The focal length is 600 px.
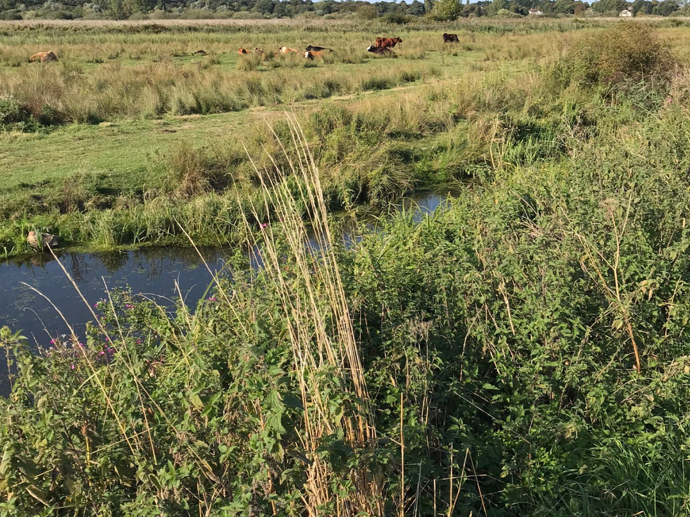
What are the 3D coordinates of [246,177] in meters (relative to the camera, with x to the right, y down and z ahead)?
(-1.35, -1.10, 8.12)

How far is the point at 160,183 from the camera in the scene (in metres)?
8.13

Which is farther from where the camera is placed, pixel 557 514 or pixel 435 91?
pixel 435 91

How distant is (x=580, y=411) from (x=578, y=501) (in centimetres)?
47

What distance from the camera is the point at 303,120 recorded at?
9773 millimetres

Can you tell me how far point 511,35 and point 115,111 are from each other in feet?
71.3

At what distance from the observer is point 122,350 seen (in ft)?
8.99

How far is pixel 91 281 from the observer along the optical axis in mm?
6342

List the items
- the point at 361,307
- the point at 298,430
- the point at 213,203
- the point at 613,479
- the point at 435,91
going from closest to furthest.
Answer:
1. the point at 298,430
2. the point at 613,479
3. the point at 361,307
4. the point at 213,203
5. the point at 435,91

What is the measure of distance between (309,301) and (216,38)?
2938cm

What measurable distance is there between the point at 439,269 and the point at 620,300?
1019 mm

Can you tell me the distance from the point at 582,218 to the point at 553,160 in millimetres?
3876

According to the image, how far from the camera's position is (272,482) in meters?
1.97

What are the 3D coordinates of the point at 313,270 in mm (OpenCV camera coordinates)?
(-163, 61, 3082)

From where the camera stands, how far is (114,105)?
1189 cm

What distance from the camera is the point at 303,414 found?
2.07 meters

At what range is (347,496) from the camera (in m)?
1.92

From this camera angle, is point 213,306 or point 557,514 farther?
point 213,306

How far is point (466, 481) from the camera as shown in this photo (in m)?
2.60

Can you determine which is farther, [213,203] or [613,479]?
[213,203]

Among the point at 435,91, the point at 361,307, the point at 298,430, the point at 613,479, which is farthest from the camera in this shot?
the point at 435,91

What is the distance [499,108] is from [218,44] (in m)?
16.9

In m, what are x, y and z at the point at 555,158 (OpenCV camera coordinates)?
(2.81, -1.34, 7.98)
